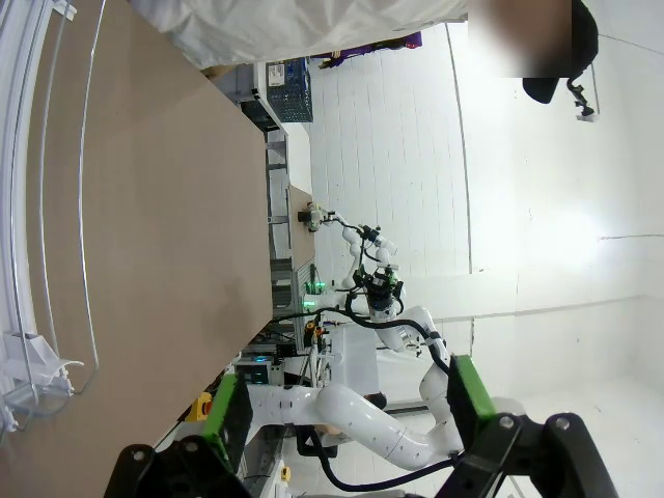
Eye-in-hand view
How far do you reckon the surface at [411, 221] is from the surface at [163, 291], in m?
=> They're about 4.058m apart.
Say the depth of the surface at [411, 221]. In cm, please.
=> It's 436.5cm away.
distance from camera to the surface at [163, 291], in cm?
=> Roughly 50.7cm.
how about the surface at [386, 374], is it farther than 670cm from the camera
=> nope
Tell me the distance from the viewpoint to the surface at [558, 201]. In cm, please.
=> About 407.2cm from the camera.
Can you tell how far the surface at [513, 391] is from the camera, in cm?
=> Close to 421.0cm.
